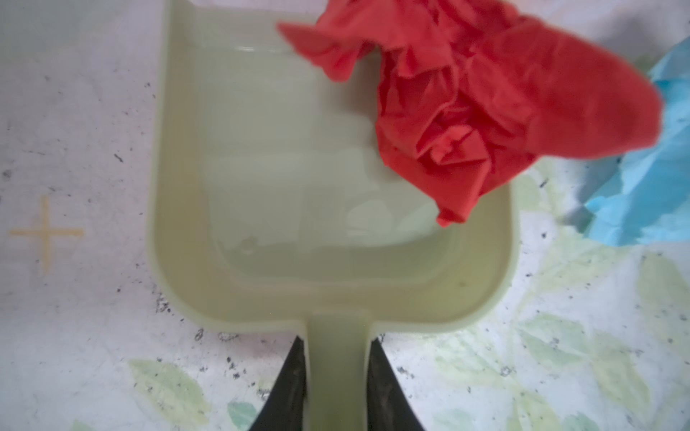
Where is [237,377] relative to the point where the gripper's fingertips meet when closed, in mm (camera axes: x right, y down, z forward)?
(-46, 24, 20)

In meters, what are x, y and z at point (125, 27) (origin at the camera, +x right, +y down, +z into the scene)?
(-0.093, -0.075, 0.107)

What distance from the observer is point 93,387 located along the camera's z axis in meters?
0.114

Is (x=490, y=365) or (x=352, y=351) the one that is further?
(x=490, y=365)

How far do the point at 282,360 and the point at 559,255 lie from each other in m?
0.139

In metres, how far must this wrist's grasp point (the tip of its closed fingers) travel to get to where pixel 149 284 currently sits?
0.089

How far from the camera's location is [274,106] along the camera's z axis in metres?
0.101

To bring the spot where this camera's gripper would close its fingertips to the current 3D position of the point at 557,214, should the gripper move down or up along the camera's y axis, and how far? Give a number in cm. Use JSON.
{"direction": "up", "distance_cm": 4.8}

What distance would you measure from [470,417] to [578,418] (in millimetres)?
53

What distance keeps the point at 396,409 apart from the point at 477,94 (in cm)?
8.0

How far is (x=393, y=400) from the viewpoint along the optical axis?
64mm

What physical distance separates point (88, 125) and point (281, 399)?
13.5cm

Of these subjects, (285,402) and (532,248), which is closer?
(285,402)

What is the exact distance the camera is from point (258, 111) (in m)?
0.101

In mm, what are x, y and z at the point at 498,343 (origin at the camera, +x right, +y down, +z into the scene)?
(78, 61, 116)

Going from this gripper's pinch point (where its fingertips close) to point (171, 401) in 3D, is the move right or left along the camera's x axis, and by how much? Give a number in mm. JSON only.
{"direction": "left", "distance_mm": 77}

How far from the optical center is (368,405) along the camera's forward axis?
0.249 feet

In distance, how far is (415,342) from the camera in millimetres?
115

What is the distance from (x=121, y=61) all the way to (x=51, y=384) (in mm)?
144

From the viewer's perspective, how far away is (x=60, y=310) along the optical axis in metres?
0.112

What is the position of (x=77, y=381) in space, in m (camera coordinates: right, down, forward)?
(-0.122, 0.077, 0.114)

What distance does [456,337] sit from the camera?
116 mm

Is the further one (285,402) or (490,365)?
(490,365)

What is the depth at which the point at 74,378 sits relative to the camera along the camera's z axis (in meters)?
0.114

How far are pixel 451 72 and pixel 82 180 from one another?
0.154 metres
